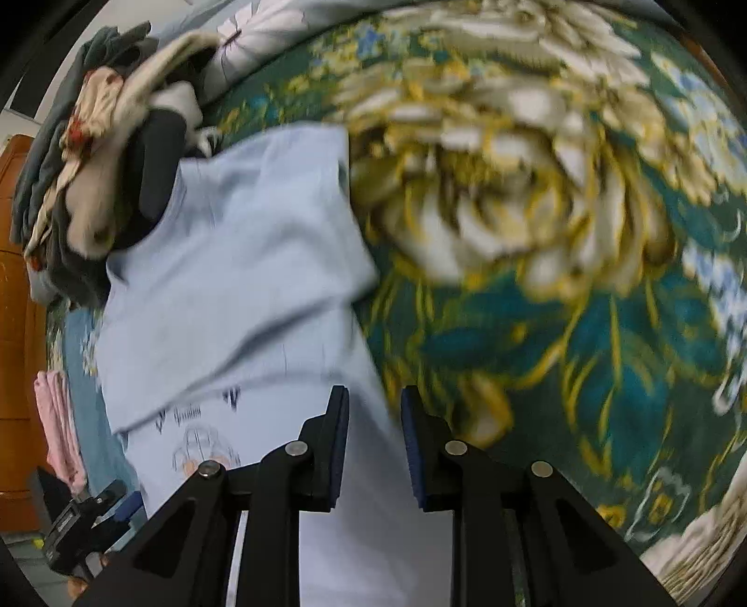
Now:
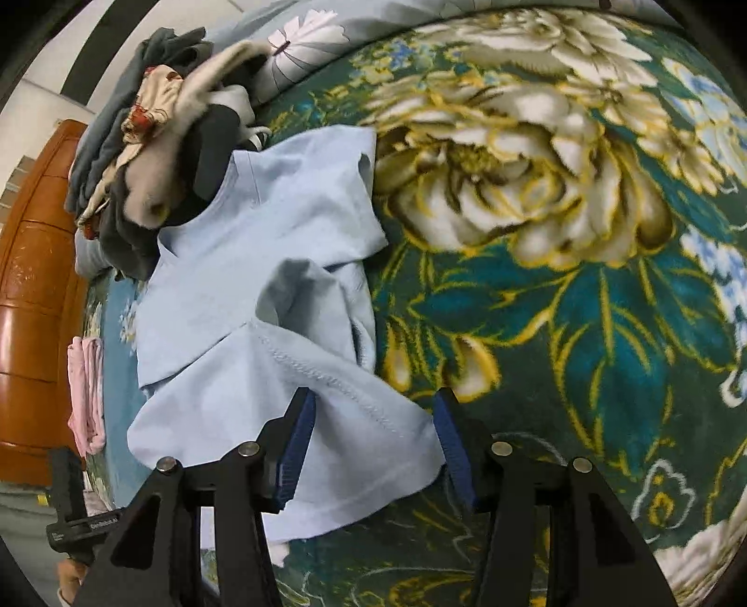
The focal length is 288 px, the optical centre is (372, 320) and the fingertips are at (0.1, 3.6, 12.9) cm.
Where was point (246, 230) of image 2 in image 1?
[204, 257]
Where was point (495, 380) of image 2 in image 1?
[508, 422]
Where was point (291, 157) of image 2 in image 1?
[247, 165]
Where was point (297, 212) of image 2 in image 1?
[263, 236]
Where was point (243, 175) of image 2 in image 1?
[192, 190]
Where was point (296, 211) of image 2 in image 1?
[261, 235]
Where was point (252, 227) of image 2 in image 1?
[211, 253]
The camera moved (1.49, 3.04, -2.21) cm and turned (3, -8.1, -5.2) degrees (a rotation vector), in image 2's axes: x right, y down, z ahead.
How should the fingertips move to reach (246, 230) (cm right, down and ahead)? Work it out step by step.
Match in image 1: (204, 257)
Lens distortion: large, but it has little effect on this depth
Corrected for the turn = (204, 257) rotated by (-3, 8.1, 5.2) degrees = (261, 264)
Disparity in y = 264 − 230 = 34 px
Pixels from centre = 264 − 320 = -56 px
Depth = (focal length × move down − pixels from centre × move ahead) ÷ disparity = (288 × 3.04 − (-56) × (-2.21)) ÷ 34 = (875.52 − 123.76) ÷ 34 = 751.76 ÷ 34 = 22.1 cm
Right of the camera ≈ -10.8 cm
Down from the camera ≈ -7.7 cm
From the fingertips = (right, down, depth) − fingertips = (-10.8, -7.7, 22.1) − (0.1, 3.6, 12.9) = (-10.9, -11.3, 9.2) cm
Is that point where the fingertips would close? no
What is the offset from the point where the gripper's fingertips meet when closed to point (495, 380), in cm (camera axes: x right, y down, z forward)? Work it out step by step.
Match in image 1: (508, 422)
Lens distortion: too large to triangulate
Depth by eye ≈ 12.6 cm
Right of the camera ≈ 5.8 cm
Down from the camera ≈ 2.9 cm
From the fingertips = (right, down, depth) − fingertips = (5.8, 2.9, 12.6) − (0.1, 3.6, 12.9) = (5.7, -0.7, -0.3) cm
Is that point where the fingertips would close? no
